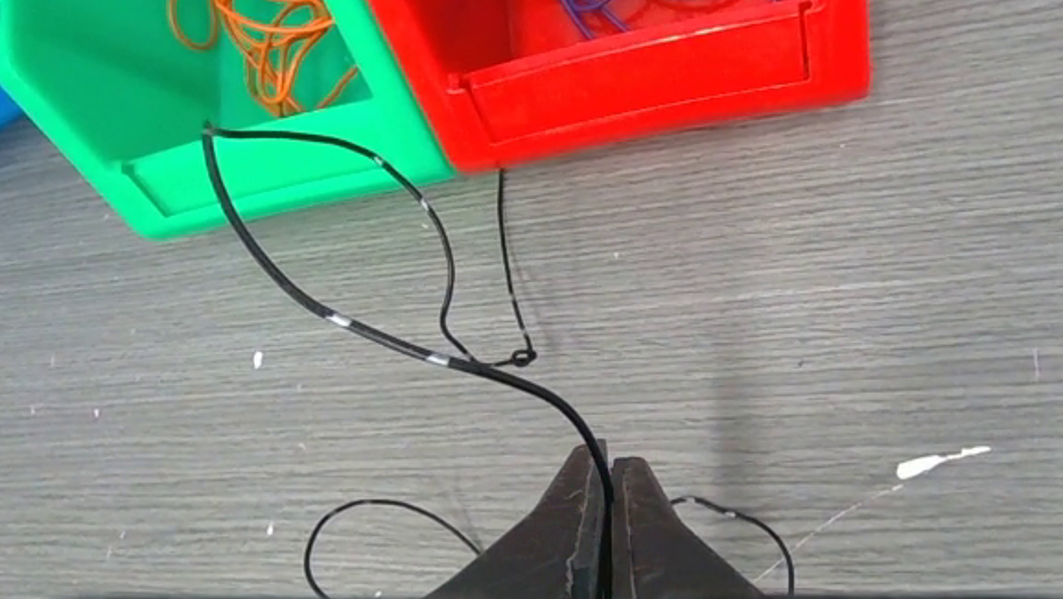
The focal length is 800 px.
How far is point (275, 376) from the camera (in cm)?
28.9
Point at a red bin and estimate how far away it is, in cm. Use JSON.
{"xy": [529, 93], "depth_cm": 21.6}
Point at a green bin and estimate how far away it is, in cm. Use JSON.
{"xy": [116, 91], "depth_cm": 25.6}
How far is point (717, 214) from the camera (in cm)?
24.3
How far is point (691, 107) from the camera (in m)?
0.216
